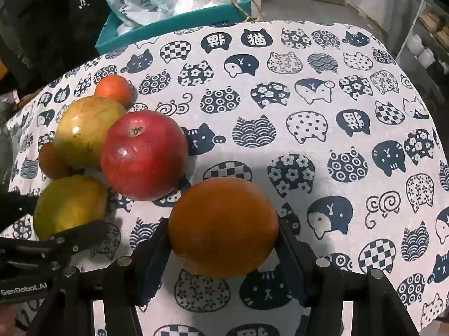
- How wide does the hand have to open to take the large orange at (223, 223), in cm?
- approximately 5.8 cm
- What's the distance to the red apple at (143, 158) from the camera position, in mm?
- approximately 121 mm
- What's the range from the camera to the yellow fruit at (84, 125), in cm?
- approximately 13.5 cm
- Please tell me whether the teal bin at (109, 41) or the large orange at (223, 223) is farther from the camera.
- the teal bin
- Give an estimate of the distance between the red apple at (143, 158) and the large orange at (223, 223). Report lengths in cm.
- approximately 6.9 cm
